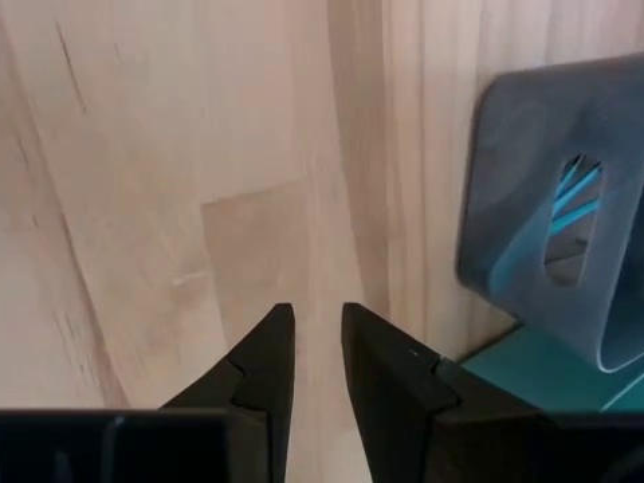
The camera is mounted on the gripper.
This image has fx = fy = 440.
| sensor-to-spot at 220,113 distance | 6.2 inches |
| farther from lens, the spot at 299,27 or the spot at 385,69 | the spot at 385,69 |
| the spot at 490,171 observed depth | 9.0 inches |
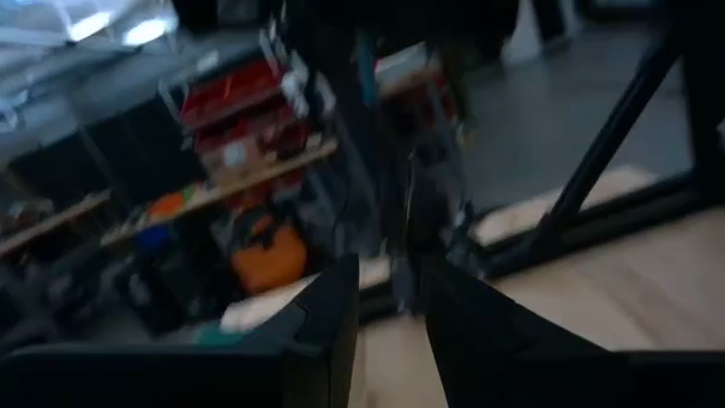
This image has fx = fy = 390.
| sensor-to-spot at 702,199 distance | 18.8 inches |
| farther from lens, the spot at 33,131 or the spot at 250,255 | the spot at 33,131 |
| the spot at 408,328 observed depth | 19.5 inches |
